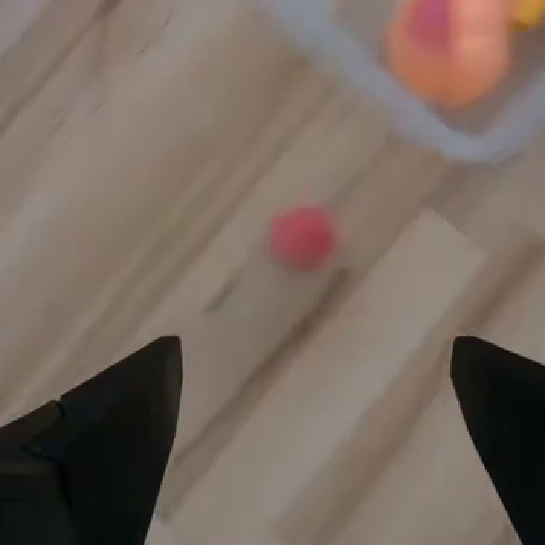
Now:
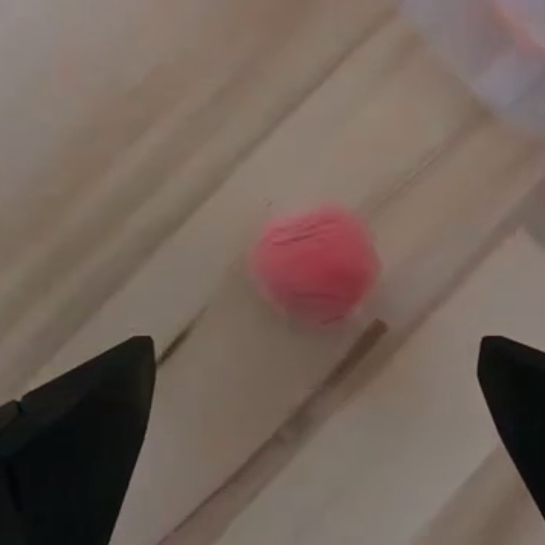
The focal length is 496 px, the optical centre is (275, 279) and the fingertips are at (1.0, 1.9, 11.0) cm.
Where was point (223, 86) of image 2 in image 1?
[245, 137]
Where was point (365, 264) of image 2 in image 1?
[329, 236]
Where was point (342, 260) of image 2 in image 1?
[316, 234]
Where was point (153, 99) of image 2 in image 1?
[206, 149]
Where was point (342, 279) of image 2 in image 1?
[317, 245]
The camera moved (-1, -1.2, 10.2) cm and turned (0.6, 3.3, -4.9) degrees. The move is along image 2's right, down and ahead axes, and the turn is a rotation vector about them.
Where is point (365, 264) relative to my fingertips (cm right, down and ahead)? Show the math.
Match in image 1: (329, 236)
Lens distortion: small
Without the rotation = (329, 236) rotated by (-0.6, -3.3, 4.9) degrees = (303, 245)
Shift in x = 303 - 365 = -62 px
Pixels from centre = 303 - 275 = 28 px
Depth = (focal length * move right - pixels from centre * move ahead) / shift = (496 * (-1) - 28 * 10.2) / (-62) = (-496 - 285.6) / (-62) = -781.6 / (-62) = 12.6 cm
Right of the camera = (x - centre x) * depth / focal length = (365 - 275) * 12.6 / 496 = 2.3 cm
Down from the camera = (y - centre y) * depth / focal length = (264 - 279) * 12.6 / 496 = -0.4 cm
From the fingertips = (right, down, depth) - fingertips = (2.3, -0.4, 12.6) - (1.0, 1.9, 11.0) = (1.3, -2.3, 1.6) cm
Between the fingers? no
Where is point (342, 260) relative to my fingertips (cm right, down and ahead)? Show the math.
Match in image 1: (316, 234)
Lens distortion: small
Without the rotation = (316, 234) rotated by (-0.6, -3.3, 4.9) degrees = (291, 242)
Shift in x = 291 - 342 = -51 px
Pixels from centre = 291 - 275 = 16 px
Depth = (focal length * move right - pixels from centre * move ahead) / shift = (496 * (-1) - 16 * 10.2) / (-51) = (-496 - 163.2) / (-51) = -659.2 / (-51) = 12.9 cm
Right of the camera = (x - centre x) * depth / focal length = (342 - 275) * 12.9 / 496 = 1.7 cm
Down from the camera = (y - centre y) * depth / focal length = (260 - 279) * 12.9 / 496 = -0.5 cm
From the fingertips = (right, down, depth) - fingertips = (1.7, -0.5, 12.9) - (1.0, 1.9, 11.0) = (0.7, -2.4, 1.9) cm
Between the fingers? no
